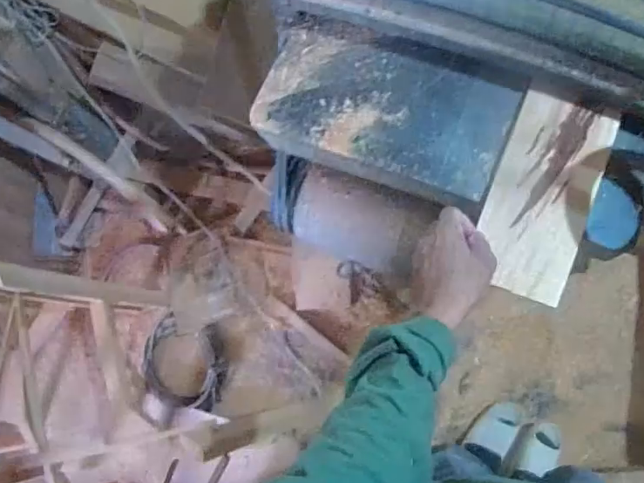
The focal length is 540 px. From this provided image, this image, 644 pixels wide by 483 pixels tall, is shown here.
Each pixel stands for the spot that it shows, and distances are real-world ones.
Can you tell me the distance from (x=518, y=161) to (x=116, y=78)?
991 mm

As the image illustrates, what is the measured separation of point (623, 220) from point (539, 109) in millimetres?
177

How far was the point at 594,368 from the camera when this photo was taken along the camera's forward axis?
1.196 m

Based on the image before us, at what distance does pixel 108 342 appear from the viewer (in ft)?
3.983

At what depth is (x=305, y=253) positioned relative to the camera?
1.389 metres

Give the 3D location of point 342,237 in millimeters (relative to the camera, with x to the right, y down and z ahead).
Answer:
(42, -8, 1076)

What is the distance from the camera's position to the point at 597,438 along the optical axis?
1158 millimetres

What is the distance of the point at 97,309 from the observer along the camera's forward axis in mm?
1225

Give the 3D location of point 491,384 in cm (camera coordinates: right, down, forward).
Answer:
(40.9, 35.6, 124.4)

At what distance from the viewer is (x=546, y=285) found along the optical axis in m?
0.571

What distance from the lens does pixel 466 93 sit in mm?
655

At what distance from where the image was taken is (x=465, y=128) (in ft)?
2.117

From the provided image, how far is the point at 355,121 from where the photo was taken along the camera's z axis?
688 mm

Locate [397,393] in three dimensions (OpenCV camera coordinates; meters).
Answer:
(0.061, 0.129, 0.443)
